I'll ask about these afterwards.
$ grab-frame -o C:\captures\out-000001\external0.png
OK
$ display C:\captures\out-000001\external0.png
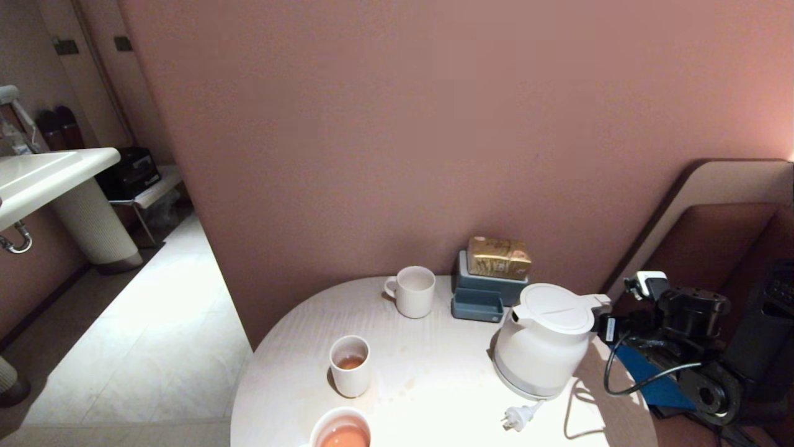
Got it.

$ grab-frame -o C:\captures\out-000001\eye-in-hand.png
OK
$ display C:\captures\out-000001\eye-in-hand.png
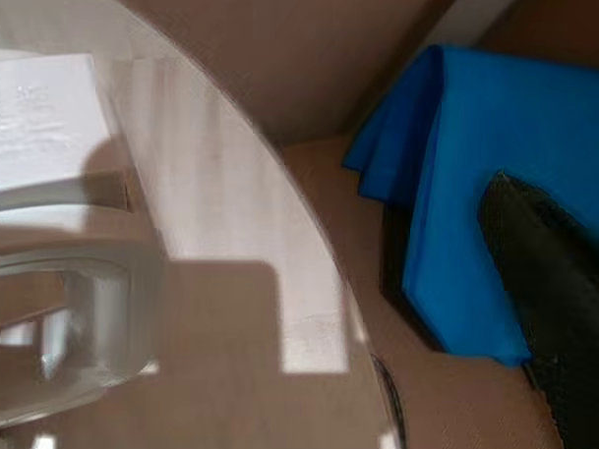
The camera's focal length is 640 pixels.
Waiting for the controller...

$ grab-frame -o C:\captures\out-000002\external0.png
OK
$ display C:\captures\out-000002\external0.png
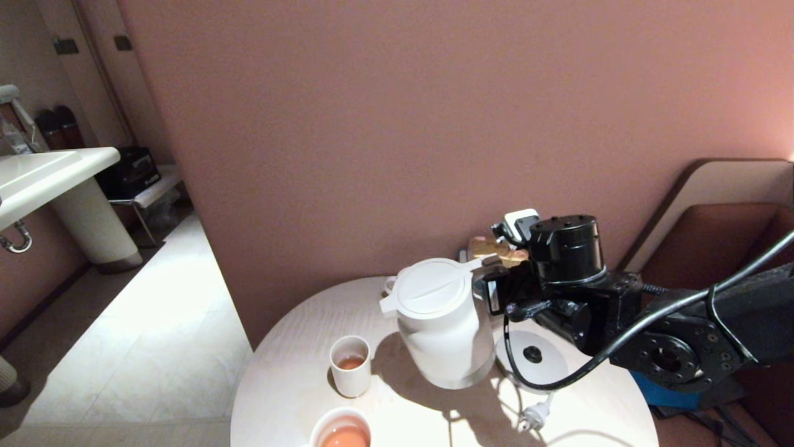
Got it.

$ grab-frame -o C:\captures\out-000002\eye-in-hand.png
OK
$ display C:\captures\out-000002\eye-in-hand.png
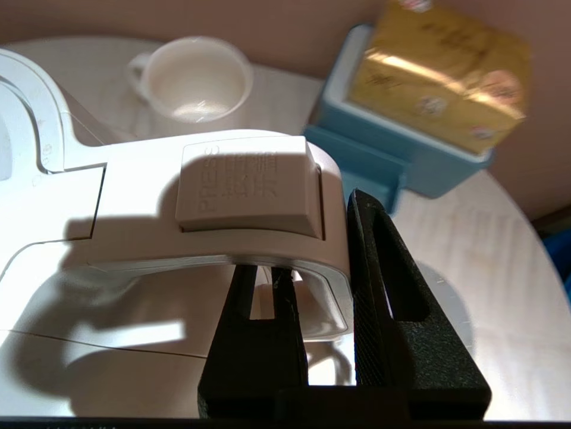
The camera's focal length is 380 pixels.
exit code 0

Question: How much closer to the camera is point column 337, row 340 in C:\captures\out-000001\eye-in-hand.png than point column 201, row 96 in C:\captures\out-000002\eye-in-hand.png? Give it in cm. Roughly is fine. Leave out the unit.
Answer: 13

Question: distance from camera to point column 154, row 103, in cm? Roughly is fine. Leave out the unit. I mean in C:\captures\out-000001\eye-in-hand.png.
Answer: 27

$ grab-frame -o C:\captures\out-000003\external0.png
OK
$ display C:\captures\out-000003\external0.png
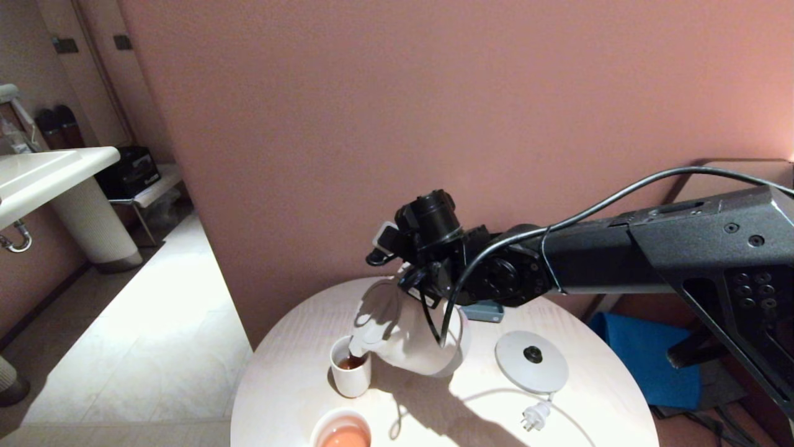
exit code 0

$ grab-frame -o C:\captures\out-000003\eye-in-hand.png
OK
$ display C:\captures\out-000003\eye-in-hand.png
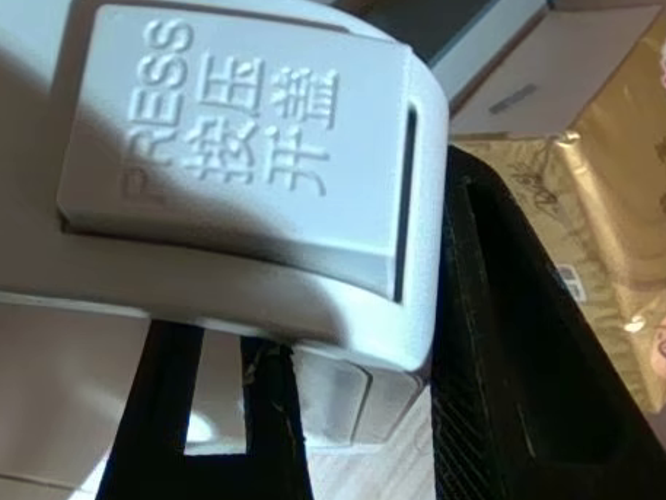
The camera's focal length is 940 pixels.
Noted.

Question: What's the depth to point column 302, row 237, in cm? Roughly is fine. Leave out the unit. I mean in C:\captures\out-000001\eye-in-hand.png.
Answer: 26

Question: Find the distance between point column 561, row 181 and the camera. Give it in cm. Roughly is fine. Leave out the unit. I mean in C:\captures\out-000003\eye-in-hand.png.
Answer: 33

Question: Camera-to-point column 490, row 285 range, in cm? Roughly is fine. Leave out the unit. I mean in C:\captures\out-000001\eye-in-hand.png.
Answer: 51

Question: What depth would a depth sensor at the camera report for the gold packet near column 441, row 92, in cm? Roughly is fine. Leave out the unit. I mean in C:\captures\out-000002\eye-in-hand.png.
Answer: 30

